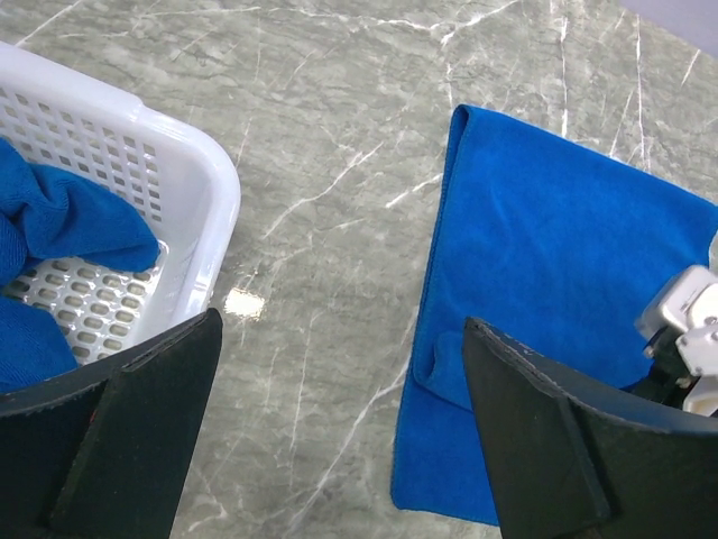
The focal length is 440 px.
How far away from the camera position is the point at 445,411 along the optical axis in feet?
1.104

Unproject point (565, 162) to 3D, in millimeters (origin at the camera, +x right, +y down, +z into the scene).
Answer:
(198, -105, 415)

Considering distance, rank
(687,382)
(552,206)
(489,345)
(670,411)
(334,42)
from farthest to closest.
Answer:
(552,206) → (334,42) → (687,382) → (489,345) → (670,411)

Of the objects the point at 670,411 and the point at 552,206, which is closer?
the point at 670,411

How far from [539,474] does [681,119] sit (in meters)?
0.554

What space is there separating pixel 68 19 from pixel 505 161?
36.4cm

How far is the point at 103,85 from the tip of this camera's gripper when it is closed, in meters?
0.177

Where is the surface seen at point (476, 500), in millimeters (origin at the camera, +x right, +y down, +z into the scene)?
(90, 173, 330)

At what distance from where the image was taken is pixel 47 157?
25.5 centimetres

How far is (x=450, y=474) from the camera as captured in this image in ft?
1.077

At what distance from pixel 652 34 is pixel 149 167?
1.837 feet

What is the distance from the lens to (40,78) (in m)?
0.209

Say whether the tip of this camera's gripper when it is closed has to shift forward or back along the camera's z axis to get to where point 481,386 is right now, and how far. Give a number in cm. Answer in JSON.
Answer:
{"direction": "back", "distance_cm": 2.3}

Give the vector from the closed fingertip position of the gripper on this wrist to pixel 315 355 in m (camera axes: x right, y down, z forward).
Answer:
(-0.025, 0.043, 0.173)

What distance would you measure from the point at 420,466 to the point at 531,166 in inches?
10.97

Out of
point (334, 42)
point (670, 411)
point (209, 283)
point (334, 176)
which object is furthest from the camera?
point (334, 42)

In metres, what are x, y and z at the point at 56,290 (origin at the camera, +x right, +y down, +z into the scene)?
(-0.195, 0.012, 0.282)

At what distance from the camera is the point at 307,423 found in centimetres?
31.1

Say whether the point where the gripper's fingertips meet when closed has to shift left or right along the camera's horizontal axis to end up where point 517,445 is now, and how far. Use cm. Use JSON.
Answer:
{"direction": "right", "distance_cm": 4.2}

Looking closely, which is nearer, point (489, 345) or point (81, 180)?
point (489, 345)

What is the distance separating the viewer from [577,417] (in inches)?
2.82

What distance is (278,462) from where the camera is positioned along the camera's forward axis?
301 millimetres

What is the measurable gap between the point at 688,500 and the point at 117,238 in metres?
0.293

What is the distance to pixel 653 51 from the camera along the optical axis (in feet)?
1.611

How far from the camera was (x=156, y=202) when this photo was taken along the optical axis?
0.274 m

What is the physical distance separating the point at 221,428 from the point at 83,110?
0.207m

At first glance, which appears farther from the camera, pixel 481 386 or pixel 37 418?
pixel 481 386
